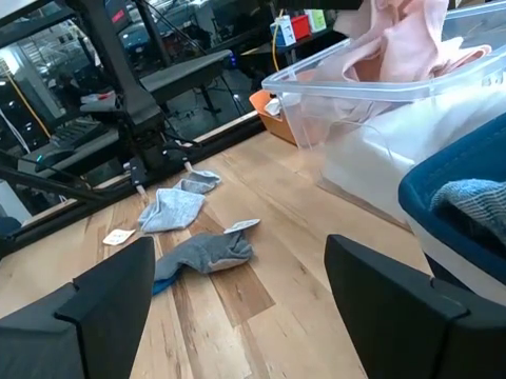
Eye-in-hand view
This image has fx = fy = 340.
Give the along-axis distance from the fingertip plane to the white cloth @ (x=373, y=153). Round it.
Roughly 20 centimeters.
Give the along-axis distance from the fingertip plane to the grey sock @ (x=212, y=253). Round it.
Roughly 25 centimeters.
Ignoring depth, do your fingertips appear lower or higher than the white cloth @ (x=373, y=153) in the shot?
Lower.
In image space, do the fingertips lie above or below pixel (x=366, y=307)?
Above.
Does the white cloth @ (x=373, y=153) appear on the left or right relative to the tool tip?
Right.
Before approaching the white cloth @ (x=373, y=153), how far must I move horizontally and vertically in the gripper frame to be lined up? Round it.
Right by 13 centimeters, then down by 2 centimeters.
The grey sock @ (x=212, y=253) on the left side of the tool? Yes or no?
Yes.
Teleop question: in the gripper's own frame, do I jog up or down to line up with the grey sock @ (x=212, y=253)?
Down.
